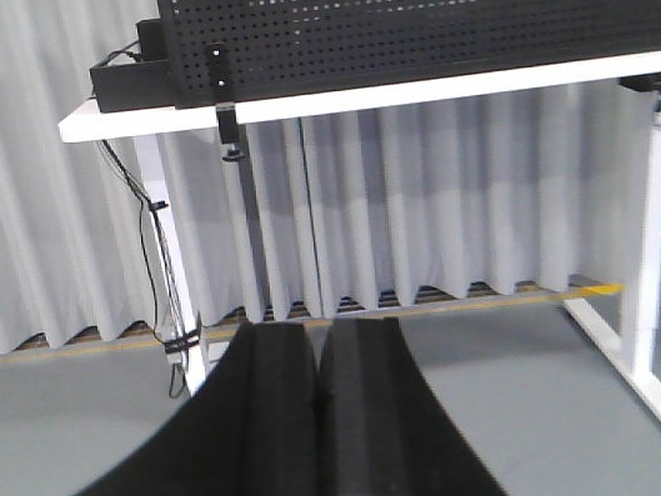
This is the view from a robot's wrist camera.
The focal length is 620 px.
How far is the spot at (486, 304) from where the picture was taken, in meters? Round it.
1.9 m
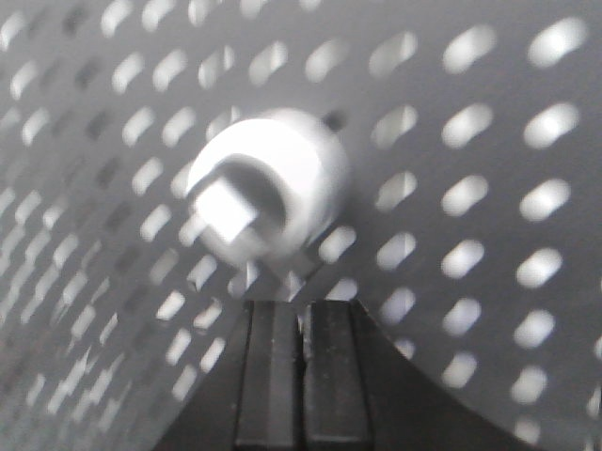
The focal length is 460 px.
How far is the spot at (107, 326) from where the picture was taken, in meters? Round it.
0.2 m
